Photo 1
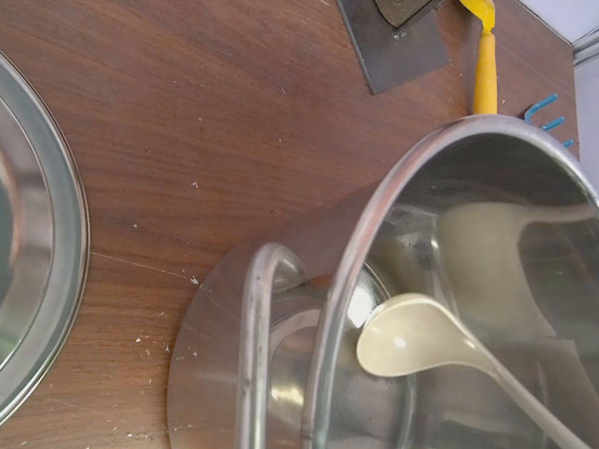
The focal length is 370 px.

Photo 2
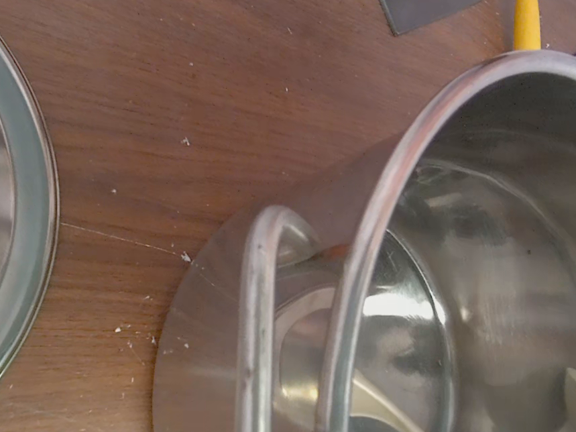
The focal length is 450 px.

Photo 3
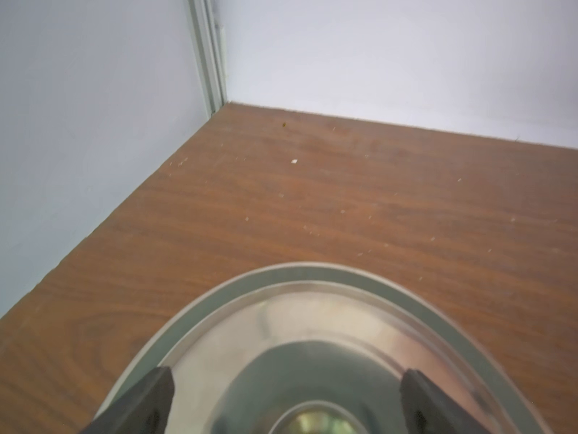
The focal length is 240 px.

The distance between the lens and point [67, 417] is 0.147 m.
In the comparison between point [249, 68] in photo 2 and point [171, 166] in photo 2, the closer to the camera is point [171, 166] in photo 2.
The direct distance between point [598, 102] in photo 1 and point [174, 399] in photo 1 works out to 0.877 m.
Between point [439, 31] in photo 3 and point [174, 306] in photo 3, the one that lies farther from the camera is point [439, 31] in photo 3.
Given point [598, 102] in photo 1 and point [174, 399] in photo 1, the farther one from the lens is point [598, 102] in photo 1.
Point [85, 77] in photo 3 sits 0.263 m from the camera.
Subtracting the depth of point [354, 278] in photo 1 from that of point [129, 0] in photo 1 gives 0.158 m.
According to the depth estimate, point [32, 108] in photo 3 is 0.221 m from the camera.
